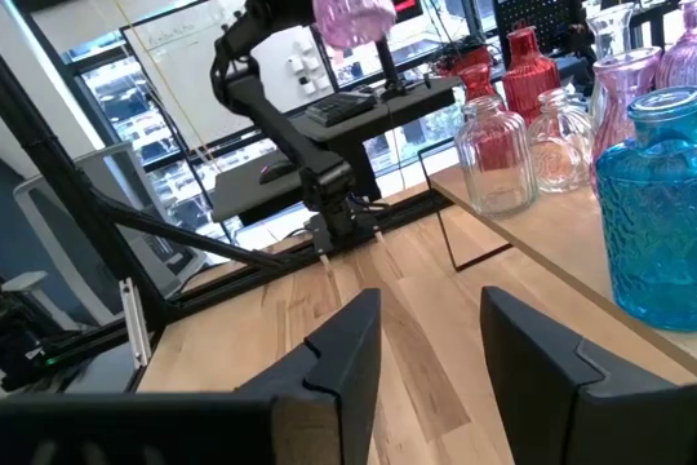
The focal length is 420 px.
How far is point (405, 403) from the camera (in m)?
0.411
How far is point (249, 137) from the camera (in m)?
3.152
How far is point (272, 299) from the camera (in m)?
0.696
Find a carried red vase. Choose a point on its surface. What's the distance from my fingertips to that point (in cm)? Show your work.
Where the fingertips would meet: pixel (434, 304), depth ≈ 10.9 cm
Carried red vase: pixel (532, 76), depth ≈ 44.1 cm
Ahead = object depth − fingertip depth = 44.1 − 10.9 = 33.2 cm
Right of the fingertips ≈ 13.6 cm
Down from the fingertips ≈ -18.3 cm
Straight-line distance = √(ahead² + right² + down²) = √(33.2² + 13.6² + (-18.3)²) = 40.3 cm
